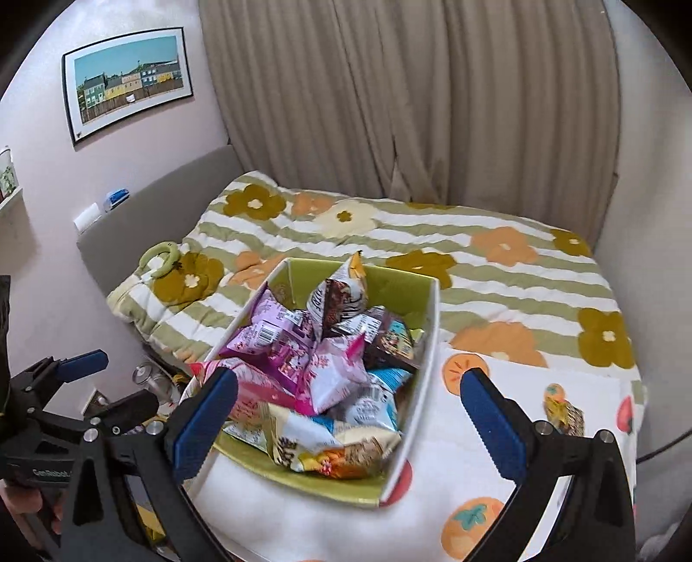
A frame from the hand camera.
Would you say the point at <527, 287> sits under 50 in away from the camera? yes
Would you say the point at <473, 236> sits under 20 in away from the camera? no
Would you say the point at <227, 473> sits under 6.9 in away from the camera? no
Would you say the point at <559, 311> sits under 10 in away from the camera? no
